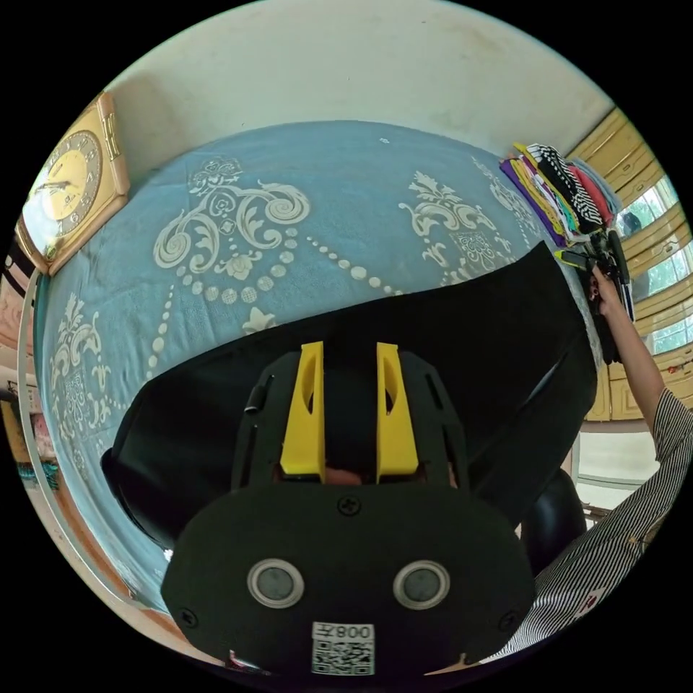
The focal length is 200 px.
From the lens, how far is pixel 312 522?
0.141 ft

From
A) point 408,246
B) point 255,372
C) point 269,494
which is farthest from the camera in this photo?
point 408,246

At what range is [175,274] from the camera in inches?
8.05

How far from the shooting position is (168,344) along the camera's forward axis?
191mm

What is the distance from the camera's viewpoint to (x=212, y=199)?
22.9 cm

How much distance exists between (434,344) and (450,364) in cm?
3.5

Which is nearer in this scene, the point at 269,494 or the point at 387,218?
the point at 269,494

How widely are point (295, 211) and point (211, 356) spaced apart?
9.04 inches

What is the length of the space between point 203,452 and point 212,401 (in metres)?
0.06

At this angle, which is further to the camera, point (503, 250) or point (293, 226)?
point (503, 250)

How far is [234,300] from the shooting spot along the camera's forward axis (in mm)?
216

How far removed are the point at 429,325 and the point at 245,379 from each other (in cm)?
23.0

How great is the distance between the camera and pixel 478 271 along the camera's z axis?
0.30 metres

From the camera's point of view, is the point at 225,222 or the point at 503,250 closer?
the point at 225,222

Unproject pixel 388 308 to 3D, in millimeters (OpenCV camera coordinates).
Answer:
(50, -54, 246)

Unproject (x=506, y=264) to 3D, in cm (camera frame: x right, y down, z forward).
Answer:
(33.0, -18.2, 32.2)

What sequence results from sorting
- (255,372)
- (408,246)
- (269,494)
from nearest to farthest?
(269,494)
(255,372)
(408,246)

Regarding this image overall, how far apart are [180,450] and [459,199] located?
0.65m

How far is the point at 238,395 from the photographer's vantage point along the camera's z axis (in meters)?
0.20

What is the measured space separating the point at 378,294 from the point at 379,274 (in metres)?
0.03

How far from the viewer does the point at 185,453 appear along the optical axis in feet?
0.54

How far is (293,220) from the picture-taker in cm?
24.7

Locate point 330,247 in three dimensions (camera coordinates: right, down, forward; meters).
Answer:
(-0.024, -0.140, 0.250)
